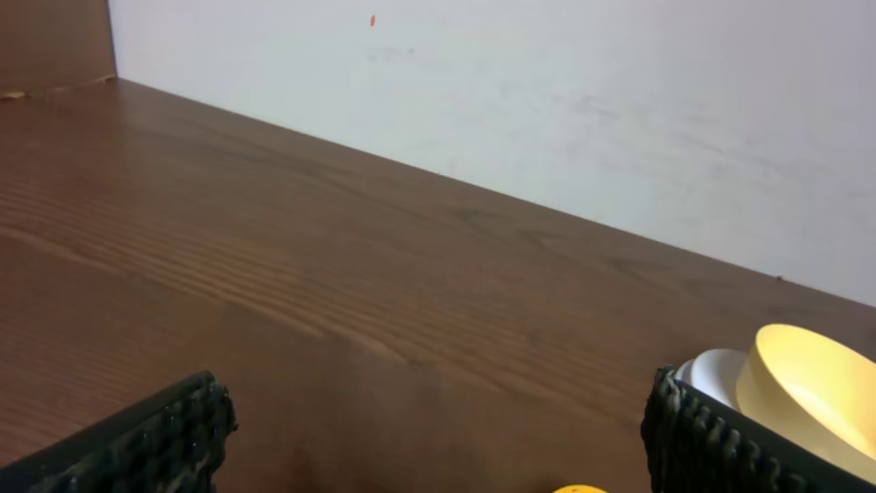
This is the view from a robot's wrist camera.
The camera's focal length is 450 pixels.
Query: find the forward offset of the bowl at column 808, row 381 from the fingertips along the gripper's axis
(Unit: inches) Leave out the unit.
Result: 6.9
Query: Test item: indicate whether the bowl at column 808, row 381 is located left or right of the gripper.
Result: right
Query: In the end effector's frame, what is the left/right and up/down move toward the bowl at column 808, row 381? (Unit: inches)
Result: 10.5 right; 6.2 down
